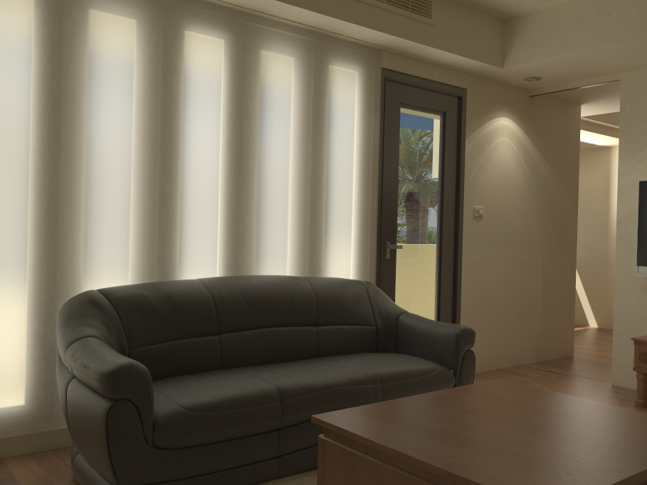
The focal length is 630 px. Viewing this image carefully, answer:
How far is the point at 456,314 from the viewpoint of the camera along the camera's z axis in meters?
5.37

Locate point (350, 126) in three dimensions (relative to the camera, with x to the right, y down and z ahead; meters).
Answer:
(0.20, -0.85, 4.58)

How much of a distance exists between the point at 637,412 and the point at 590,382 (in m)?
2.86

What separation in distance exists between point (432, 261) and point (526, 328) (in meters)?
1.43

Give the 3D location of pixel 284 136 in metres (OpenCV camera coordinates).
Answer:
(-0.26, -0.71, 4.23)

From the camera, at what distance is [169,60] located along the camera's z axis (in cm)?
372

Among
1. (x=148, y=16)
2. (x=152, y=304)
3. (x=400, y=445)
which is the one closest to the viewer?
(x=400, y=445)

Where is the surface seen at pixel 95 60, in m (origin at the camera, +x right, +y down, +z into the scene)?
(-1.25, -0.99, 3.46)

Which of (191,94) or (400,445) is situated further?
(191,94)

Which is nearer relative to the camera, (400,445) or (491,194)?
(400,445)

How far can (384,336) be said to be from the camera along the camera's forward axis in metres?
4.22

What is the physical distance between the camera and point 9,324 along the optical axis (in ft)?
10.6

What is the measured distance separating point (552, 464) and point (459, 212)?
354cm

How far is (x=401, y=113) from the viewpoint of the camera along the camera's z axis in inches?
197

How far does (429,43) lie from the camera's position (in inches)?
183

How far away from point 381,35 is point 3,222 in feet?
8.95

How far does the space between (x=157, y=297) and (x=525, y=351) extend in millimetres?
3937

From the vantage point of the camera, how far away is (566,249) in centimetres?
639

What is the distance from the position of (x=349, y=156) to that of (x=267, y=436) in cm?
227

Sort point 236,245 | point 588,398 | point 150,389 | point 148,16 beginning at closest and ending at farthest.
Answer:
point 150,389, point 148,16, point 236,245, point 588,398

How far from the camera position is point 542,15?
193 inches

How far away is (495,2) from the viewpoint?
4806 millimetres

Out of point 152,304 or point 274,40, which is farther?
point 274,40
